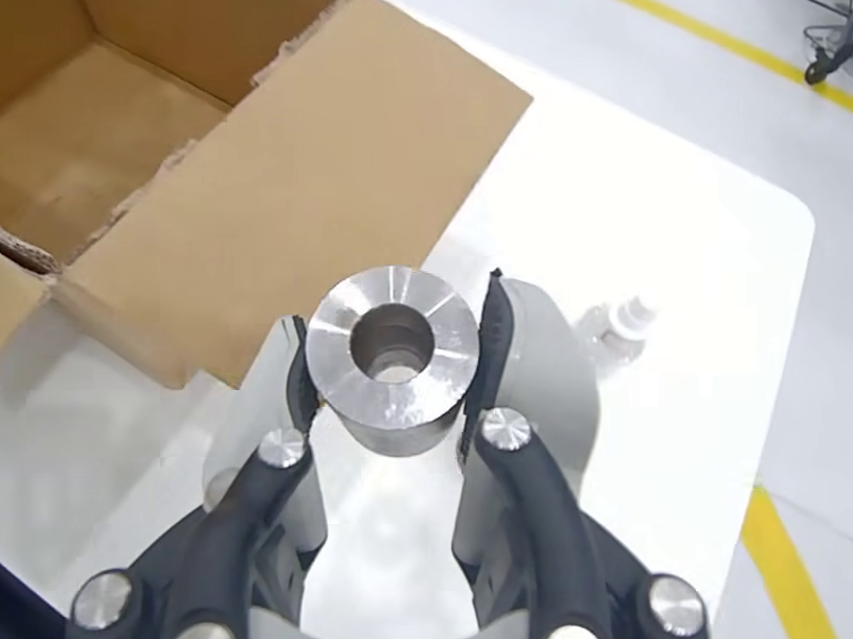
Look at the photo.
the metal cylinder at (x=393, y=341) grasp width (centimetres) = 3.7
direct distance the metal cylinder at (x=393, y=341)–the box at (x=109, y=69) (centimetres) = 48.6
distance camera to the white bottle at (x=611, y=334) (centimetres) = 26.8
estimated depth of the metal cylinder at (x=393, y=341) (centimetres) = 11.7
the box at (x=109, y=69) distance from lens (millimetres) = 449
